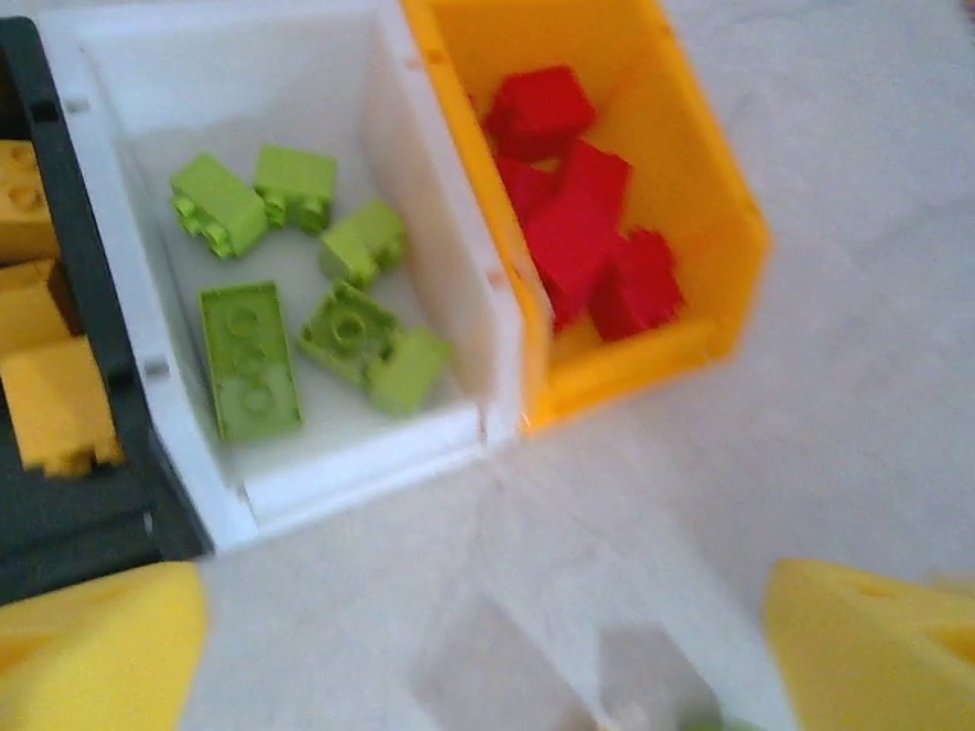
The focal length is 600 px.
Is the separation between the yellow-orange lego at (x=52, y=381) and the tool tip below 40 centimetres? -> Yes
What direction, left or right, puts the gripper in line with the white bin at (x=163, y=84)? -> Left, judging by the image.
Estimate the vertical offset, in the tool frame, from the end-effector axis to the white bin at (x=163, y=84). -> In the gripper's frame, the vertical correction needed to align with the white bin at (x=163, y=84) is 7.0 centimetres up.
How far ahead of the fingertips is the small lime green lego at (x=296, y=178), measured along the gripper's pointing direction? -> About 18.8 centimetres, forward only.
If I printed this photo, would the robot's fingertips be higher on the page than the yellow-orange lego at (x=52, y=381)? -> No.
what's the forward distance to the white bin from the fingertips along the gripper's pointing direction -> About 17.7 centimetres.
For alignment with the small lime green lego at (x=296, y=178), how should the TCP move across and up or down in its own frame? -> It's 7.6 centimetres left and 3.4 centimetres up in the gripper's frame.
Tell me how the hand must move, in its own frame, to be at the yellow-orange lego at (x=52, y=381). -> The hand-frame displacement from the fingertips to the yellow-orange lego at (x=52, y=381) is 14.7 centimetres left, 2.2 centimetres down and 11.4 centimetres forward.
